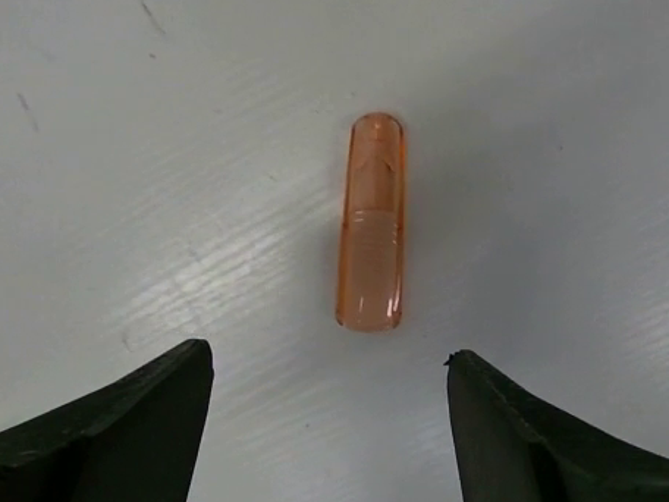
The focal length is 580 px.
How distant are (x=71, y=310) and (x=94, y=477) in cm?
18.4

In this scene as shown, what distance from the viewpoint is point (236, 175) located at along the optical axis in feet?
0.781

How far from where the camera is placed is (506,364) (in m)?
0.238

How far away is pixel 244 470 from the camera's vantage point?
0.252m

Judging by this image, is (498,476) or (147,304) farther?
(147,304)

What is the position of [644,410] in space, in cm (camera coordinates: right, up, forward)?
(13.2, -6.8, 23.6)

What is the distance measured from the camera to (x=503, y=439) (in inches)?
3.57

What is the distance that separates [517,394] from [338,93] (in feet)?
0.520

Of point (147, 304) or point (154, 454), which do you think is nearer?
point (154, 454)

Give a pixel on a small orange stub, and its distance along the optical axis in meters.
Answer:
(374, 222), 0.226 meters

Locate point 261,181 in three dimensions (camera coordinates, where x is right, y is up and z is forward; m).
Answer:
(-0.029, 0.028, 0.238)

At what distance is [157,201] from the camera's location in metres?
0.242

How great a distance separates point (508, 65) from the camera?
0.226 metres

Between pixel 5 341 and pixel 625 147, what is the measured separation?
0.273 m

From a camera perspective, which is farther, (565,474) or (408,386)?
(408,386)

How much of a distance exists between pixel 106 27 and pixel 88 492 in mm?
205

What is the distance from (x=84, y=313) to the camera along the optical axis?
249 millimetres

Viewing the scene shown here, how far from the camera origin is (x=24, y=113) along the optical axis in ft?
0.793
